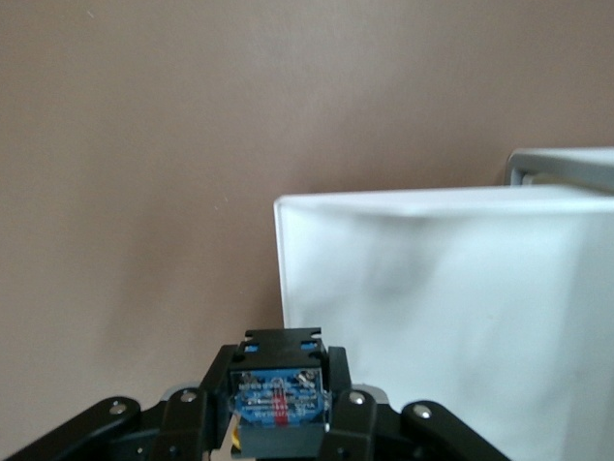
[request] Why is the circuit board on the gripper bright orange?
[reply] The circuit board is actually blue, not orange.
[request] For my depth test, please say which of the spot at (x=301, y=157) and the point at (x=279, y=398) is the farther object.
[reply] the spot at (x=301, y=157)
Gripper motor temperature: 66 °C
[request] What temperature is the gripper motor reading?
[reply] The gripper motor is reading 66 °C.
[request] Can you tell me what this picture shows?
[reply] It shows the black jaws of a gripper at the bottom of the view, in front of a large white object and a plain brownish background.
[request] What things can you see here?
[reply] I can see a black gripper with a blue circuit board, a white panel-like object, a grey edge or bar at the right, and a plain brownish surface.
